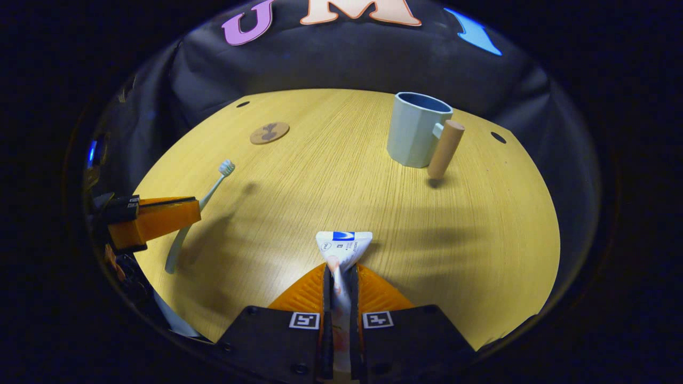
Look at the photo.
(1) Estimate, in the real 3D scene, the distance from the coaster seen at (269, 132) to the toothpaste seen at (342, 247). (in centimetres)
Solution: I get 29.3 cm.
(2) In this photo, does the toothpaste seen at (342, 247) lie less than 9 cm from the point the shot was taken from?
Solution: No.
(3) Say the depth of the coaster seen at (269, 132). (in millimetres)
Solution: 299 mm or so.
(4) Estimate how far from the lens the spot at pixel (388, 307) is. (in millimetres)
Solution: About 74 mm.
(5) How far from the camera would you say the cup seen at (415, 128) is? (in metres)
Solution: The camera is 0.171 m from the cup seen at (415, 128).
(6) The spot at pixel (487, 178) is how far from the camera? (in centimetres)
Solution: It's roughly 20.7 cm from the lens.
